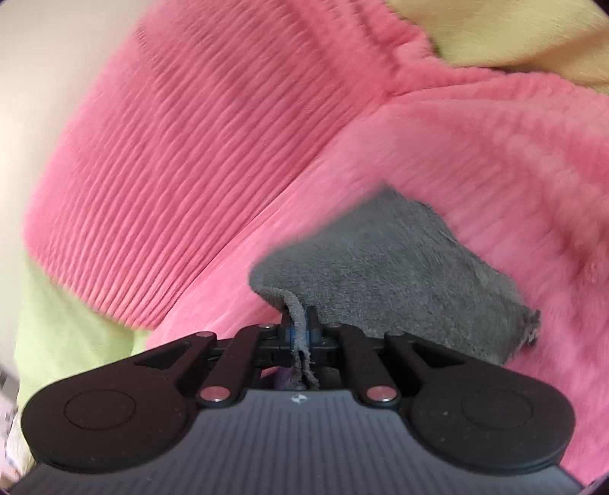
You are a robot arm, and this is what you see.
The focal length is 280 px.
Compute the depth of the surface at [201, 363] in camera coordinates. Close to 7.4 centimetres.
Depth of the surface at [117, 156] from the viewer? Around 38.6 centimetres.
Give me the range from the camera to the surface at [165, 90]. 35.5 centimetres or so.
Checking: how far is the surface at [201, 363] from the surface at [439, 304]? About 11.7 centimetres apart.
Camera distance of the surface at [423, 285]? Close to 14.4 centimetres.
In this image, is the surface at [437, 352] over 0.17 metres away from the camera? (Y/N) N.
